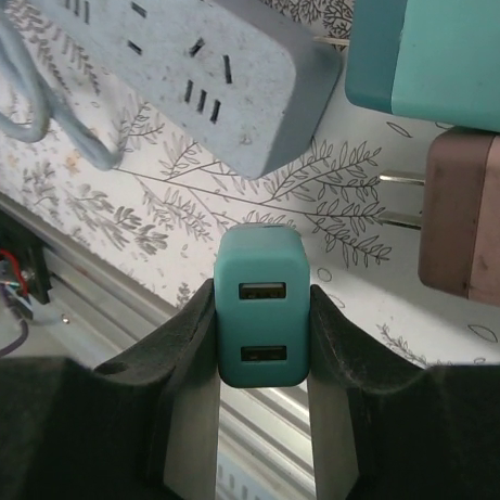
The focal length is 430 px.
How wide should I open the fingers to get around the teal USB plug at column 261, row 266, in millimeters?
Approx. 25 millimeters

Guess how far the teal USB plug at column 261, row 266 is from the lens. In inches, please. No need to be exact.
Approx. 4 inches

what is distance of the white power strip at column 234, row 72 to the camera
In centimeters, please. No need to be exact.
Approx. 12 centimeters

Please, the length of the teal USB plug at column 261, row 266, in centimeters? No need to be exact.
Approx. 5 centimeters

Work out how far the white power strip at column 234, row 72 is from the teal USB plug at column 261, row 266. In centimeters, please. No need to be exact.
Approx. 6 centimeters

